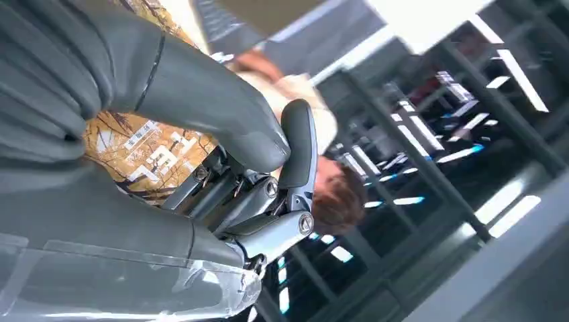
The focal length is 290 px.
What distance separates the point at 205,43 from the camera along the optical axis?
0.566 m

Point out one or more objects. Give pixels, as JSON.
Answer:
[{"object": "orange-brown printed card", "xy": [145, 156]}]
